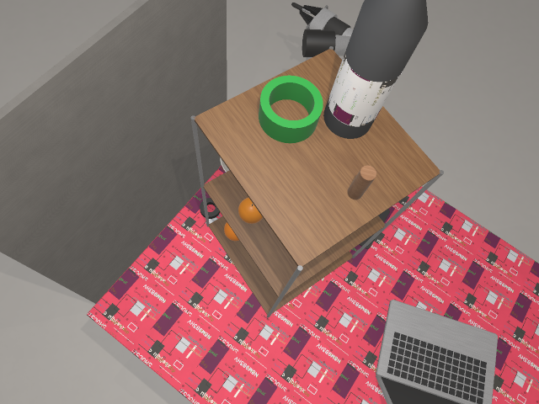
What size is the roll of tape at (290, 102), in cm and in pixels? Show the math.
Actual size: about 11.5 cm
Opposite edges: (278, 141), (299, 77)
Size in pixels = sqrt((299 - 278)^2 + (141 - 77)^2) = 67 px
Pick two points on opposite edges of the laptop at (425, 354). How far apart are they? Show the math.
Actual size: about 32.3 cm
Opposite edges: (380, 350), (495, 361)
Size in pixels = sqrt((495 - 380)^2 + (361 - 350)^2) = 116 px
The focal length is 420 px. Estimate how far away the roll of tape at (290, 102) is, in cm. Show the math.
Depth = focal length * actual size / size in pixels = 420 * 11.5 / 67 = 72.1 cm
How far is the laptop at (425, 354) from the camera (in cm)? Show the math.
Depth = focal length * actual size / size in pixels = 420 * 32.3 / 116 = 116.9 cm
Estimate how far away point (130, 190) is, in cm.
150.3
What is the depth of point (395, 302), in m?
1.199
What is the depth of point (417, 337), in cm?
116.6
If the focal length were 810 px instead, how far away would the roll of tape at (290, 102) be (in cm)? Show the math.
Depth = focal length * actual size / size in pixels = 810 * 11.5 / 67 = 139.0 cm
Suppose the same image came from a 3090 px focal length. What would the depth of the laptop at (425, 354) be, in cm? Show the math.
Depth = focal length * actual size / size in pixels = 3090 * 32.3 / 116 = 860.4 cm
